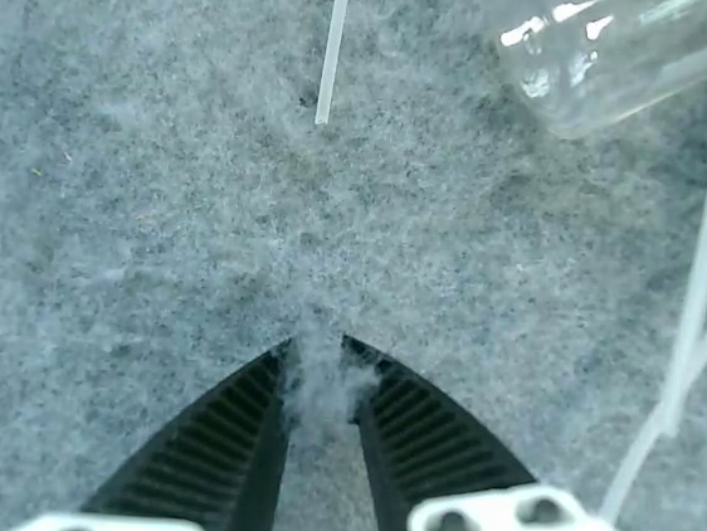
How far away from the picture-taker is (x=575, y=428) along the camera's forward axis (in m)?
0.125

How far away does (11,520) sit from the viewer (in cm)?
14.2

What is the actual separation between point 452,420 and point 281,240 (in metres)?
0.059

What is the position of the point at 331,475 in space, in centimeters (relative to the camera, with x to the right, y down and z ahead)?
(-0.5, 4.9, 13.2)

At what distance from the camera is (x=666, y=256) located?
12.4 centimetres

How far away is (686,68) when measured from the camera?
0.410 feet

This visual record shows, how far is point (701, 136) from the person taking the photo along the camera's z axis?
124 millimetres

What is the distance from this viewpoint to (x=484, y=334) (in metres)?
0.129

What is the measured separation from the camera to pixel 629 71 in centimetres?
12.7

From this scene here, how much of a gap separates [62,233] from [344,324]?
0.076 metres

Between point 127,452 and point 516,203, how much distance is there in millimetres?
110

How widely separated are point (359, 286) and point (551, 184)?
0.049 m

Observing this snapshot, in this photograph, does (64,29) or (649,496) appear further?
(64,29)

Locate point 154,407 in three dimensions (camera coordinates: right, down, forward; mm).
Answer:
(-49, 35, 138)

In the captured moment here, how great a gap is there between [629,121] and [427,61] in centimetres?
4.6

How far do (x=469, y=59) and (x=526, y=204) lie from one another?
0.117ft

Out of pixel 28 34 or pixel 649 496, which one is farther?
pixel 28 34

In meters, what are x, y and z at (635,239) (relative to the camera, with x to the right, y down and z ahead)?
(0.061, -0.006, 0.125)

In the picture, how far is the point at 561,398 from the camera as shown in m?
0.126

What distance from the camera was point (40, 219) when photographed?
144 millimetres

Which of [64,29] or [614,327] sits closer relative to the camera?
[614,327]
